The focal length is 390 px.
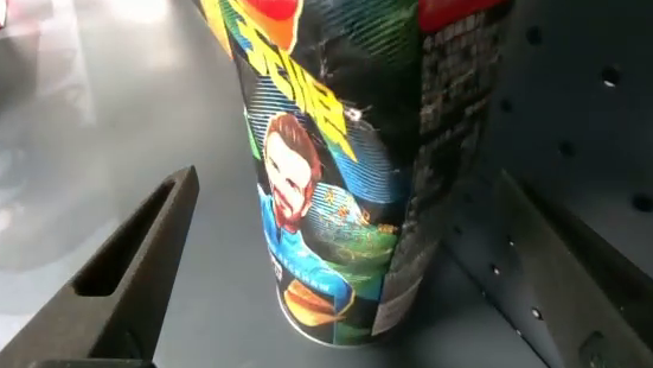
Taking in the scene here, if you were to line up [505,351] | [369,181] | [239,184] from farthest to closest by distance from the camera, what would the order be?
[239,184], [505,351], [369,181]

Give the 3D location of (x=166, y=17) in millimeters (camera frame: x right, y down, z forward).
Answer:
(-175, -182, 423)

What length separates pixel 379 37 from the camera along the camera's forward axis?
0.198 ft

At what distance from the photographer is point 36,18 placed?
1.439ft

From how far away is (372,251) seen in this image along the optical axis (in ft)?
0.347

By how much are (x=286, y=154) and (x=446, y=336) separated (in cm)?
13.1

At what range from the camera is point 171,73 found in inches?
13.85

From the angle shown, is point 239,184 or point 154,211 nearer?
point 154,211

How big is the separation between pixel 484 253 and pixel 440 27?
0.145 metres

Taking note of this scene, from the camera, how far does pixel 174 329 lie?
19.0 centimetres

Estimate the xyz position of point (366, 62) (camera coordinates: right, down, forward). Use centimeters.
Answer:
(0.7, -2.0, 6.4)

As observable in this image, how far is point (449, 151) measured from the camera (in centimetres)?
8.4

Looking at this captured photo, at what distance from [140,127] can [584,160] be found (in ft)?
0.964

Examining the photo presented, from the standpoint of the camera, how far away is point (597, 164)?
117 mm

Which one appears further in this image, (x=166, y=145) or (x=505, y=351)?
(x=166, y=145)

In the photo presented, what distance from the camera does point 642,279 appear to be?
7.8 centimetres

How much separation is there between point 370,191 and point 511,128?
0.271 ft

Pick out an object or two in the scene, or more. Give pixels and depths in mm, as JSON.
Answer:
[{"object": "pegboard", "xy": [608, 157], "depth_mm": 113}, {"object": "shelf", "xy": [87, 157], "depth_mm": 283}, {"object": "standing can", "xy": [335, 157], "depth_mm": 88}]
